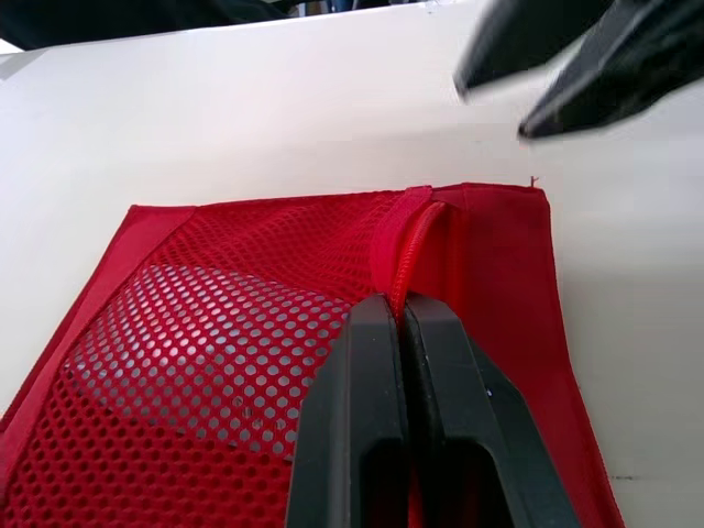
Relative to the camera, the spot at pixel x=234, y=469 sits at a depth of 4.0 inches.
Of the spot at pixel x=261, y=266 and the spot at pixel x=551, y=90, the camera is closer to the spot at pixel x=551, y=90.
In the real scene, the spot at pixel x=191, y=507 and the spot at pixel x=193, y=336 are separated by 1.8 inches, point to point.
